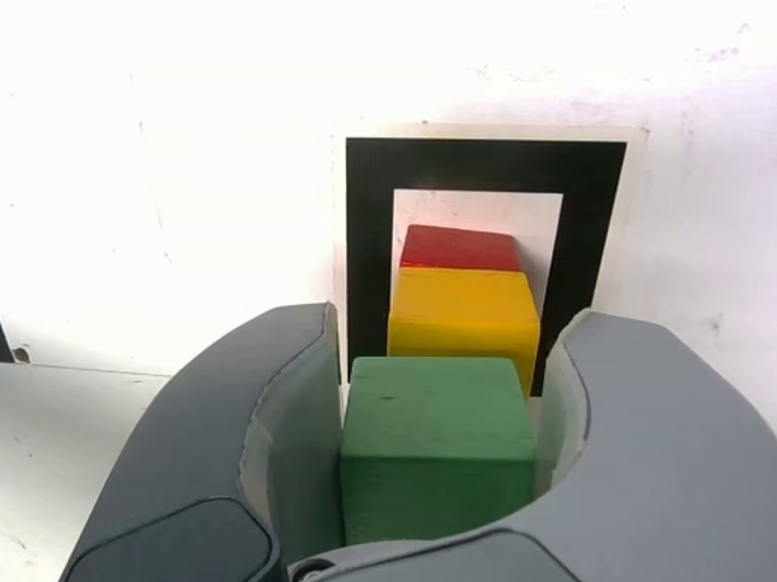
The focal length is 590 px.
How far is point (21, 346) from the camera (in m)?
0.290
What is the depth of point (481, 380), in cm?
13.9
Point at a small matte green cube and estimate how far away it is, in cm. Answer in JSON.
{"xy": [439, 439], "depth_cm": 12.2}
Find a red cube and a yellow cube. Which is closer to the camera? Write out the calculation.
Red cube: pixel (446, 248), depth ~ 21.1 cm
Yellow cube: pixel (455, 313), depth ~ 16.8 cm
Comparison: 16.8 < 21.1
Answer: yellow cube
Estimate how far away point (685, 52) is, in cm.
18.6
